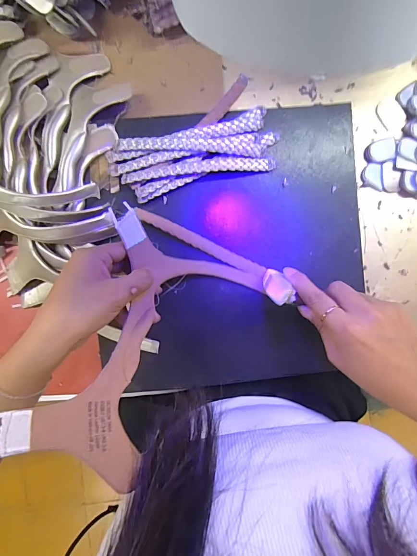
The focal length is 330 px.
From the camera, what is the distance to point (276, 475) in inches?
8.43

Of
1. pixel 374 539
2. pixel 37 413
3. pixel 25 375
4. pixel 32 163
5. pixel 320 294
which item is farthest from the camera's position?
pixel 32 163

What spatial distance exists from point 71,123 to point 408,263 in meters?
0.420

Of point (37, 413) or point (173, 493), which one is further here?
point (37, 413)

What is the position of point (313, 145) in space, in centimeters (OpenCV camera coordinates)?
(11.8, -14.9, 36.7)

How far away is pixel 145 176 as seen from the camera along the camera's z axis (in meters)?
0.355

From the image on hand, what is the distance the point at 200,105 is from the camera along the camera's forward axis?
390 mm

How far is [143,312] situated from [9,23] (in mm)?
353

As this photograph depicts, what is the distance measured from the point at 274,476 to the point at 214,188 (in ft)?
0.906

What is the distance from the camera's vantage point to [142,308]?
30.7 centimetres

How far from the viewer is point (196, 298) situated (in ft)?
1.215

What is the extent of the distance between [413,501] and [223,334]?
0.729 feet

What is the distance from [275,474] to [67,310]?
19.0cm

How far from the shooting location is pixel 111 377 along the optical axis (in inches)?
10.02

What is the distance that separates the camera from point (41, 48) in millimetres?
373

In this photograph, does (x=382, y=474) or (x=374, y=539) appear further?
(x=382, y=474)

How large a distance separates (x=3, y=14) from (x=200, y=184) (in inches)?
11.26

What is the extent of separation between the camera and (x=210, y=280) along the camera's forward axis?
367 millimetres

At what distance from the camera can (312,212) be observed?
36.9 centimetres

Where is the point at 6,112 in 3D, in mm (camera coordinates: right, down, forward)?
(-213, -176, 347)

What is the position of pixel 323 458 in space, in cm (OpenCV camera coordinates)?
(7.8, 12.2, 22.1)

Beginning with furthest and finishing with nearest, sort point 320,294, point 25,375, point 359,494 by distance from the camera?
point 320,294 > point 25,375 > point 359,494

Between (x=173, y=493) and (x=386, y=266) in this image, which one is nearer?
(x=173, y=493)
